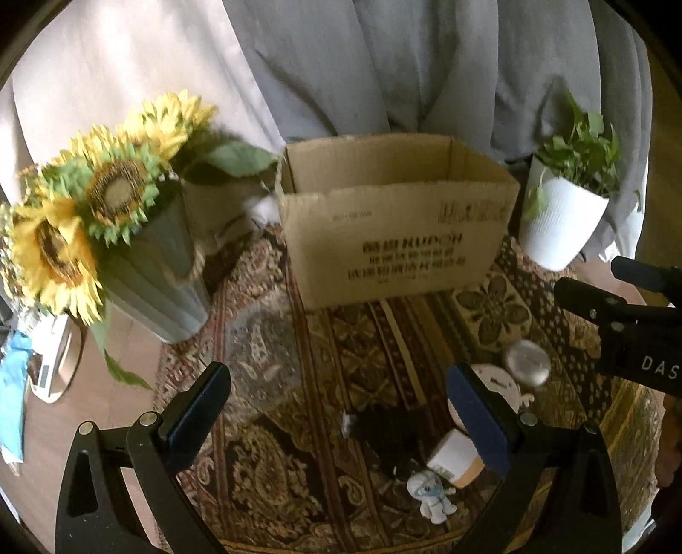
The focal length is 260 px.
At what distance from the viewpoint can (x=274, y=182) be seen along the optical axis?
1.086 ft

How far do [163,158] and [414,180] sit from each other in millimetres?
307

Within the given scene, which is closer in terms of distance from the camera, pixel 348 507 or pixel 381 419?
pixel 348 507

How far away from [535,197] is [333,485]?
0.383 metres

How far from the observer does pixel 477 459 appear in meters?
0.146

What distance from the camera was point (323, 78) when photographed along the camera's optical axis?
0.225 metres

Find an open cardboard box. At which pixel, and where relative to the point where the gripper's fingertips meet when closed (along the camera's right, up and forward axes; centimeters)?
(396,238), offset (5.3, 8.0, 9.9)

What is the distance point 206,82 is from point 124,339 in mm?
361

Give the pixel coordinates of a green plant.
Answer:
[563,217]

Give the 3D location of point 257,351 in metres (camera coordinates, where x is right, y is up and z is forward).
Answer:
(-0.088, -0.067, 0.269)

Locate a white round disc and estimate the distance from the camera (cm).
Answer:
(502, 383), 18.9 cm

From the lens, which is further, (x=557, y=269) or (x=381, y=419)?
(x=557, y=269)

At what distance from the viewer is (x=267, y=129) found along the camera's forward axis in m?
0.309

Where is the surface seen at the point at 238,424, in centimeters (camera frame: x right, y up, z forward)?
(-9.6, -12.9, 21.5)

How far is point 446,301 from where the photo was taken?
295mm

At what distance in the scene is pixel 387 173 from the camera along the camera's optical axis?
32.2 cm

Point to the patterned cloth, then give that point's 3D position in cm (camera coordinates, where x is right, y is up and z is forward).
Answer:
(264, 375), at (-7.5, -8.7, 25.1)

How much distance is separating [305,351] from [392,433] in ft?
0.394

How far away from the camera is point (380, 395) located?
0.229m

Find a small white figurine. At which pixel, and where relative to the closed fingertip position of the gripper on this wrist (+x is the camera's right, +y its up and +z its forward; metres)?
[431, 495], offset (0.072, -0.123, 0.014)

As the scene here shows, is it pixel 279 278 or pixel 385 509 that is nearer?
pixel 385 509

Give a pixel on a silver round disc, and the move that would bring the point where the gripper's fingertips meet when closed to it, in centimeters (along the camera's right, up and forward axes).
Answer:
(528, 362), offset (19.0, -3.8, 7.3)

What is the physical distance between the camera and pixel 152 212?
175 mm
